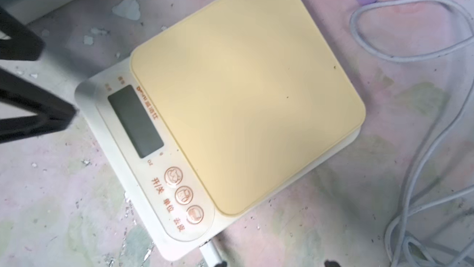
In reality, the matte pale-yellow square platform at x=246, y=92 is 0.17 m wide.
